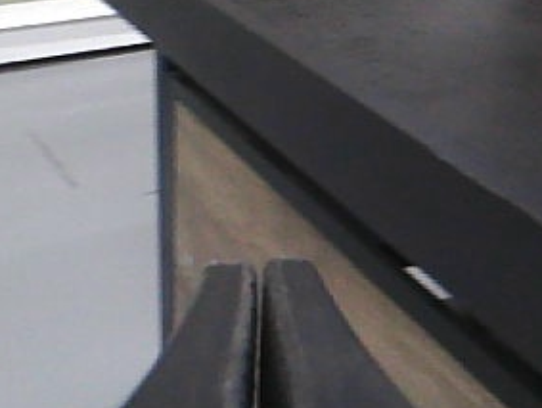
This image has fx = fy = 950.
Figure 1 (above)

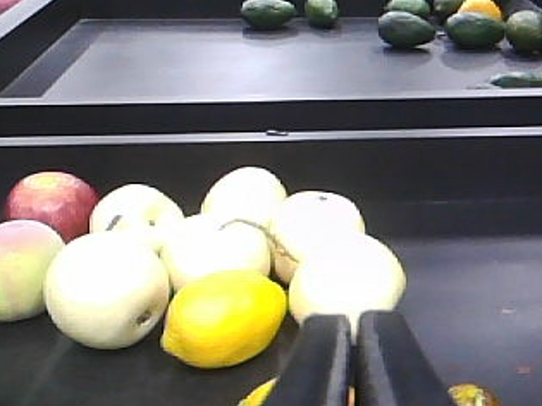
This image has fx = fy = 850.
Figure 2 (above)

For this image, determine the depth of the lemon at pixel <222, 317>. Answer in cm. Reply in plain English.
58.6 centimeters, roughly.
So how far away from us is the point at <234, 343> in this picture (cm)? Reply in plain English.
It's 59.0 centimeters away.
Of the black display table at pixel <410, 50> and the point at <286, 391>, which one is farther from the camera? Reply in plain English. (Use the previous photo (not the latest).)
Looks like the black display table at pixel <410, 50>.
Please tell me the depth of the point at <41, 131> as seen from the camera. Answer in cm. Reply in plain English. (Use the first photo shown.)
249.0 centimeters, roughly.
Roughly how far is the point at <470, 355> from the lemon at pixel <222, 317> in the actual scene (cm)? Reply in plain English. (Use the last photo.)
It's about 17.9 centimeters.
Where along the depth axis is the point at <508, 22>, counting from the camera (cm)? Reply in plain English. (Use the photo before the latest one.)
The camera is 94.6 centimeters from the point at <508, 22>.
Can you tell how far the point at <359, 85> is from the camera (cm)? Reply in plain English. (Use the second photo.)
Somewhere near 119.5 centimeters.
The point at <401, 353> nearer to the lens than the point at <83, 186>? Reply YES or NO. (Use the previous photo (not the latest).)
YES
